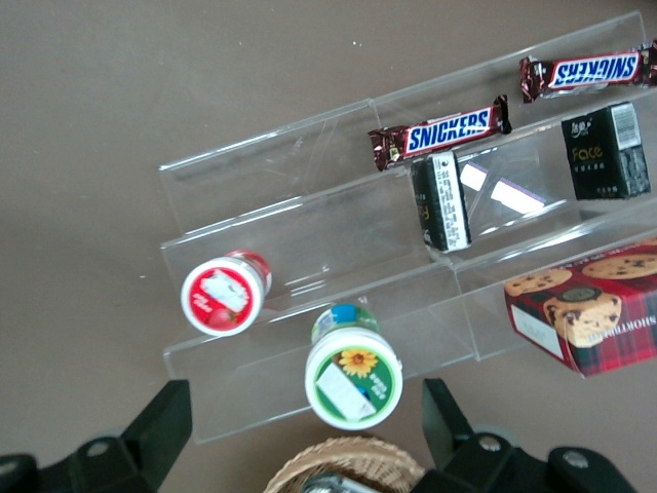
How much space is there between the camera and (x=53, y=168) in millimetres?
427

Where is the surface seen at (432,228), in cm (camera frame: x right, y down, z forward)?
(7.9, -1.5, 31.5)

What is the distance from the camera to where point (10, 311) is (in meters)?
0.440

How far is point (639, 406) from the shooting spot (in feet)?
1.545

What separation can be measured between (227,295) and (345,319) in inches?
3.26

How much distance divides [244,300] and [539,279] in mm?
208

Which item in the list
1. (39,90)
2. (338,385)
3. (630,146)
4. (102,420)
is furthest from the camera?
(102,420)

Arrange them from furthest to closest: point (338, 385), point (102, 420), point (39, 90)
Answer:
1. point (102, 420)
2. point (39, 90)
3. point (338, 385)

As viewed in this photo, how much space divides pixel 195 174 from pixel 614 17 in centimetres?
48.8

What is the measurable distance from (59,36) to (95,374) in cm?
37.1

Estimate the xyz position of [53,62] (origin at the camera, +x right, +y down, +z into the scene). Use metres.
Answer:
(-0.297, -0.197, 0.417)

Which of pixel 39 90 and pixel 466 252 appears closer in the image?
pixel 466 252

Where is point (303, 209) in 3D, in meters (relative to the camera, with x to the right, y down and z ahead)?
(-0.033, -0.042, 0.438)

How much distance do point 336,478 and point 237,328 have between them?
0.230 m

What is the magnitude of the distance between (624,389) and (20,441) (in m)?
0.712

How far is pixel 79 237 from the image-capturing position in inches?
17.11

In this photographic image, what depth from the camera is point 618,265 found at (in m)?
0.261

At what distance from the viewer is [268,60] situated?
0.423 m

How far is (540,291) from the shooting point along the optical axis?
0.259 metres

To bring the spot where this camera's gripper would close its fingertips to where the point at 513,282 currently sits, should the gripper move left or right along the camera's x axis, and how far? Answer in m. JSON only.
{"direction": "right", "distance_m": 0.142}

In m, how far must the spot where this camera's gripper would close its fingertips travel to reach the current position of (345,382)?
0.067

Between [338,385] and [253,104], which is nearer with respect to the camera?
[338,385]

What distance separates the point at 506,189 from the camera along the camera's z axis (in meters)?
0.405

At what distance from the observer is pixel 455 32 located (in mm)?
426

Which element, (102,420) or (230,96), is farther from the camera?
(102,420)

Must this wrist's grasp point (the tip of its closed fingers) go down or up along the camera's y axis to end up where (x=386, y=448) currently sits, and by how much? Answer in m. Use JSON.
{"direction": "down", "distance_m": 0.172}

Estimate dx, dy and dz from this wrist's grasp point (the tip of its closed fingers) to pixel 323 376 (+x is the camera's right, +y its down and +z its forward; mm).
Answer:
(5, 18, 61)
